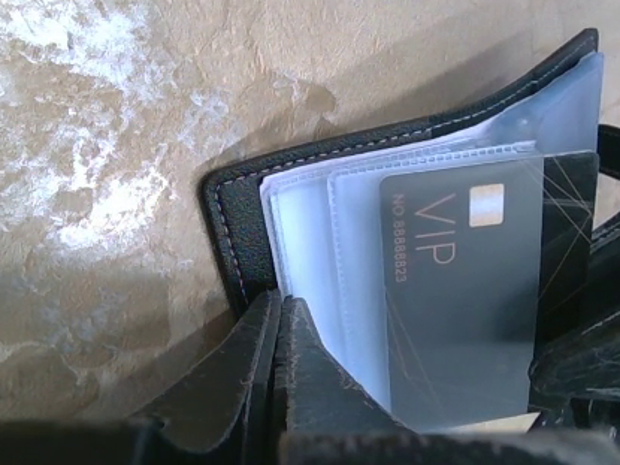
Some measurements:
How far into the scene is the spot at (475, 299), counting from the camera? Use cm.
15.5cm
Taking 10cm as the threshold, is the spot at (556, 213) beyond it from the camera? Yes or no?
Yes
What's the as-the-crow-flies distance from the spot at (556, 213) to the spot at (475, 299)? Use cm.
3.0cm
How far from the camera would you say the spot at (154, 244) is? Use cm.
12.8cm
